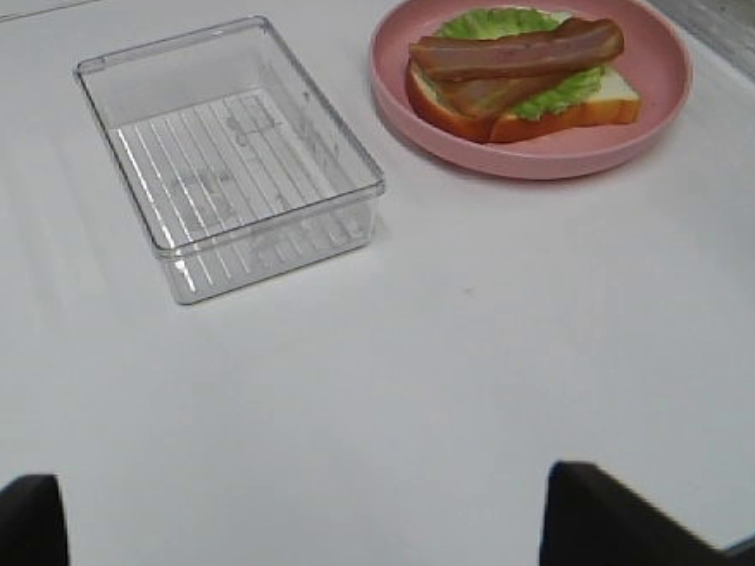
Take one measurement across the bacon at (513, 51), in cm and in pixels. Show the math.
Real span: about 13.3 cm
Endpoints: (417, 64), (622, 38)
Span in the image = sqrt((622 - 417)^2 + (64 - 38)^2) = 207 px
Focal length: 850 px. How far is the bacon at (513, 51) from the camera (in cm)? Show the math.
Depth = focal length * real span / span in the image = 850 * 13.3 / 207 = 54.6 cm
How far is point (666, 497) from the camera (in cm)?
39.1
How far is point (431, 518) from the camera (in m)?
0.39
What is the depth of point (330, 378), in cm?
43.9
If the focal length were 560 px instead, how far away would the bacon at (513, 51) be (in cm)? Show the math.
Depth = focal length * real span / span in the image = 560 * 13.3 / 207 = 36.0 cm
